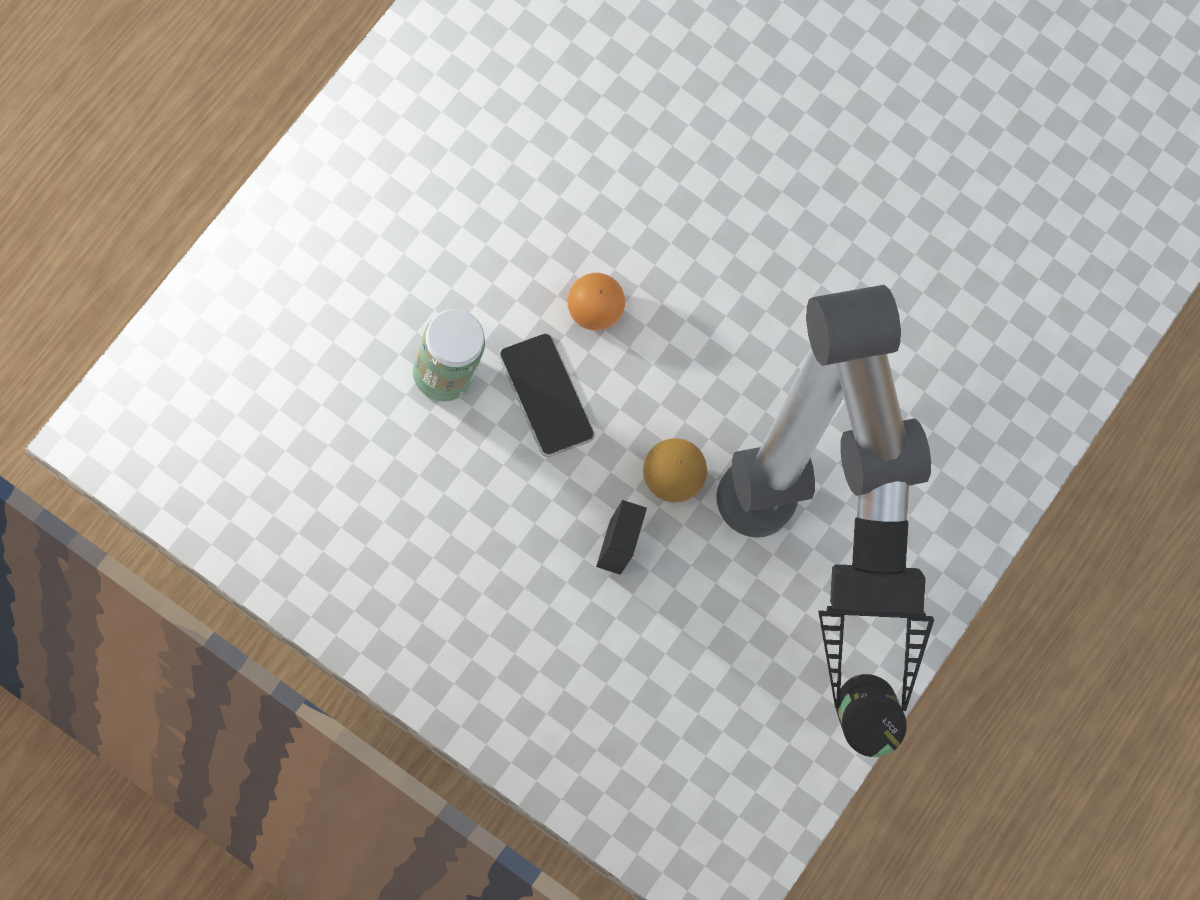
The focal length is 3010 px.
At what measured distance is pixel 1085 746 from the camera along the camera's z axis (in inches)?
177.33

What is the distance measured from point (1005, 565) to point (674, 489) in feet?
1.463

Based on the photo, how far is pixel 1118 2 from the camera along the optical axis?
408.0cm

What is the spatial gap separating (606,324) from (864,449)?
0.512 metres

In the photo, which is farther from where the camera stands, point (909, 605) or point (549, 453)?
point (549, 453)

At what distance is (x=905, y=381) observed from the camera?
386.9cm

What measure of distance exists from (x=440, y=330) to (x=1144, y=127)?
1.044 metres

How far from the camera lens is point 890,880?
4.397 m

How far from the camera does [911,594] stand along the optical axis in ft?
11.215

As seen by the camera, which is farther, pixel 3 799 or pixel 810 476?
pixel 3 799

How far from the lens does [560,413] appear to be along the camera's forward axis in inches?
148.53

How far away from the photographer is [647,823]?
11.965 feet

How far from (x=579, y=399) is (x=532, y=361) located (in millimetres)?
76

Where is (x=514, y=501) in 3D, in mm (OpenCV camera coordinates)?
(-106, 64, 3738)

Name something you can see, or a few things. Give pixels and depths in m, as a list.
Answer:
- box (621, 537): 3.649 m

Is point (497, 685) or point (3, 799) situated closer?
point (497, 685)

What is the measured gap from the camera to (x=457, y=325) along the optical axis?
3.639 metres

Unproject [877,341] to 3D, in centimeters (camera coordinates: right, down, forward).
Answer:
(29.9, -11.7, 324.3)
